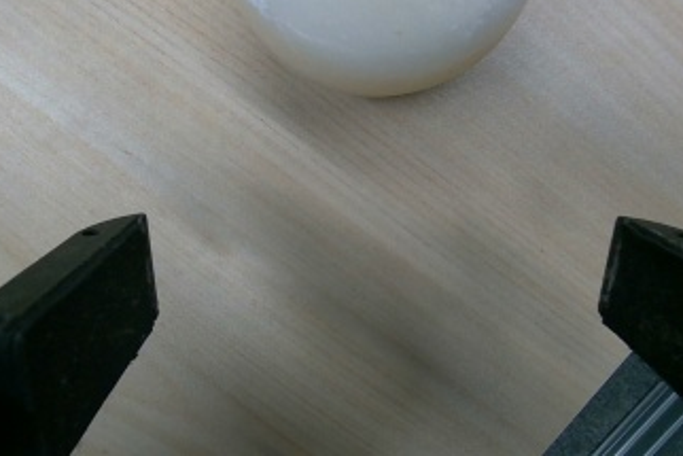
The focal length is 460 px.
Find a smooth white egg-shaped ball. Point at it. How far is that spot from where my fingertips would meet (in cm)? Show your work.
Where the fingertips would meet: at (373, 228), depth ≈ 11.2 cm
Smooth white egg-shaped ball: at (378, 18), depth ≈ 8.5 cm
Forward = object depth - fingertip depth = 8.5 - 11.2 = -2.7 cm
Right of the fingertips ≈ -0.1 cm
Down from the fingertips ≈ -4.0 cm
Straight-line distance = √(forward² + right² + down²) = √((-2.7)² + (-0.1)² + (-4.0)²) = 4.8 cm
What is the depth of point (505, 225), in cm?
13.0
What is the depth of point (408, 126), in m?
0.126
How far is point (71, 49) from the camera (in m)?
0.124
